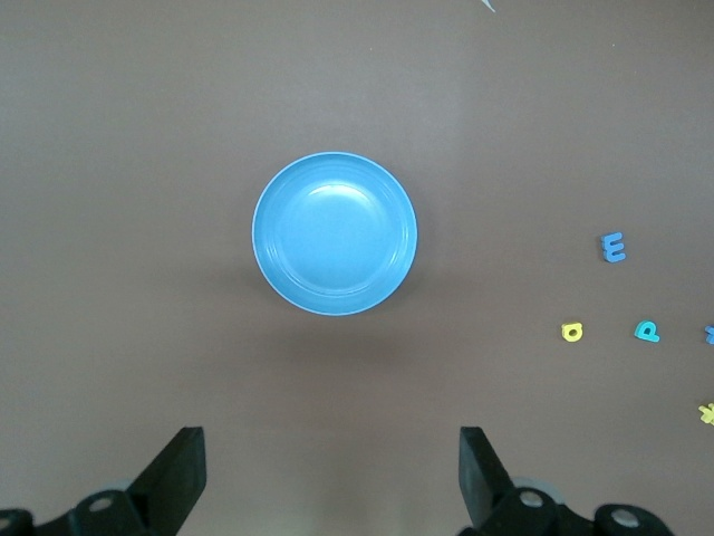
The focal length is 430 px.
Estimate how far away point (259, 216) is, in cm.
51.4
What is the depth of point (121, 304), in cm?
55.5
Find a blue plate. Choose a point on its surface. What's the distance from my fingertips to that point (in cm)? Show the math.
Where the fingertips would meet: pixel (333, 436), depth ≈ 16.4 cm
Blue plate: pixel (333, 220), depth ≈ 53.1 cm
Ahead = object depth − fingertip depth = 53.1 − 16.4 = 36.7 cm
Right of the fingertips ≈ -2.3 cm
Down from the fingertips ≈ -12.6 cm
Distance = √(ahead² + right² + down²) = √(36.7² + (-2.3)² + (-12.6)²) = 38.9 cm
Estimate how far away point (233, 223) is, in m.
0.537
